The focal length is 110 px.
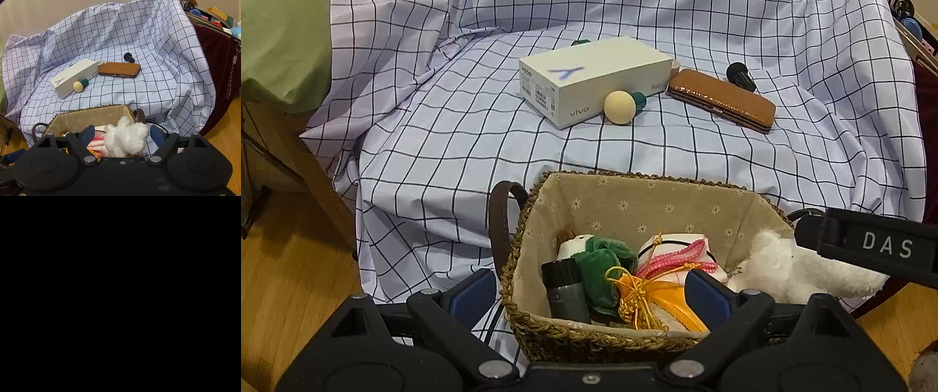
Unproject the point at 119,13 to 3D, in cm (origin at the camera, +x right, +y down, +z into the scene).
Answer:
(-1.9, -41.4, 43.3)

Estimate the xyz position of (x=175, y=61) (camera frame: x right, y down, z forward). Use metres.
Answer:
(0.189, -0.136, 0.364)

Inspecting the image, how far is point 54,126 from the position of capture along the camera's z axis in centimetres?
27.6

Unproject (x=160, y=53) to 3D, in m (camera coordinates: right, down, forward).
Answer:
(0.161, -0.197, 0.442)

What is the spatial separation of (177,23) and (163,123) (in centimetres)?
35.1

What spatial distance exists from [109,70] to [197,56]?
0.996ft

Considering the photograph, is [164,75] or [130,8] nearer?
[164,75]

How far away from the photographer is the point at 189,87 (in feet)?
0.92

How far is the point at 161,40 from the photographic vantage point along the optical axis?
0.41m

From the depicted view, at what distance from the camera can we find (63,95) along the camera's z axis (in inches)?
13.87

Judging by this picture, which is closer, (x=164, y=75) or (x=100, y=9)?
(x=164, y=75)

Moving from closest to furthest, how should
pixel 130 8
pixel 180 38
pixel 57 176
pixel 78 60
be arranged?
pixel 57 176
pixel 180 38
pixel 130 8
pixel 78 60

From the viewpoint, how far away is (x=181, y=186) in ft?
0.11

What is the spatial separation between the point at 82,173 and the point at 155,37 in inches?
21.54

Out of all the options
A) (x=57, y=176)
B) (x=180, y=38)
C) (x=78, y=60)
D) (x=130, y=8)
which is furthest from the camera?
(x=78, y=60)

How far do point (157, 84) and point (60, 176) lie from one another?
0.35m

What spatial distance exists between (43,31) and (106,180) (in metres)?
0.77

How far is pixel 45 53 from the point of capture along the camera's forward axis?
1.658 feet

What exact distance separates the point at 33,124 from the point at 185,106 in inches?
20.45

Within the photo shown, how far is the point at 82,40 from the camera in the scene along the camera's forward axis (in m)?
0.53

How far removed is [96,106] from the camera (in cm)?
31.8

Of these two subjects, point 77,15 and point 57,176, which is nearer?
point 57,176

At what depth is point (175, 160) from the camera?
51 millimetres
